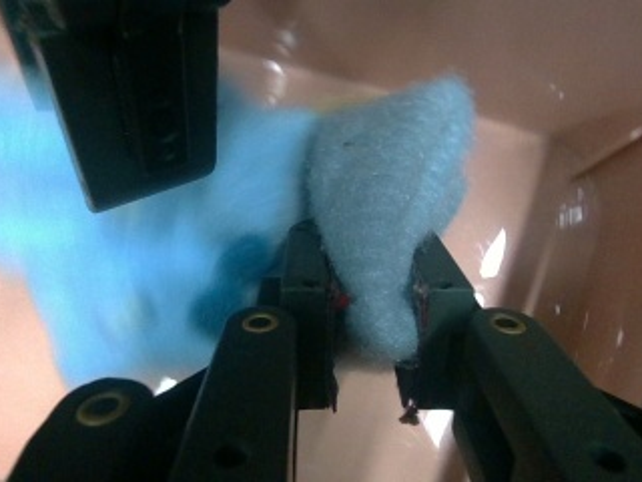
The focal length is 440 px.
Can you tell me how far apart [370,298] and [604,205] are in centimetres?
9.3

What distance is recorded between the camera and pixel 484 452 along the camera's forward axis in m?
0.067

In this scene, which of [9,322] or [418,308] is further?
[9,322]

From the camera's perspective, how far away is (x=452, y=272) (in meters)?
0.082

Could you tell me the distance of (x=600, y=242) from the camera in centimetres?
13.0

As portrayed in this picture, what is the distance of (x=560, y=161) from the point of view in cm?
14.0

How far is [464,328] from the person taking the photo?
0.078 m

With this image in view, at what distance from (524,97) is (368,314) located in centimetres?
9.0

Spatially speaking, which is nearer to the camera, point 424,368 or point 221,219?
point 424,368

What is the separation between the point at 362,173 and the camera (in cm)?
9.3

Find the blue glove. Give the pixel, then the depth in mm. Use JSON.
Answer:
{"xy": [384, 211], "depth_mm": 88}

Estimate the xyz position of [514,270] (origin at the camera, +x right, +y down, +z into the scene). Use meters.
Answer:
(0.061, 0.009, 0.138)

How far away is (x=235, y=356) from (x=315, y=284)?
2.2 centimetres

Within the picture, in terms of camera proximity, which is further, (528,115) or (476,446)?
(528,115)

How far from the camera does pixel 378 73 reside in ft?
0.481

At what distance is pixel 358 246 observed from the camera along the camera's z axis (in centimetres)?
8.8

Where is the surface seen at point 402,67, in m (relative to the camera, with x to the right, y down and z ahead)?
(0.026, -0.056, 0.140)

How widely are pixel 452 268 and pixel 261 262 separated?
5.7cm
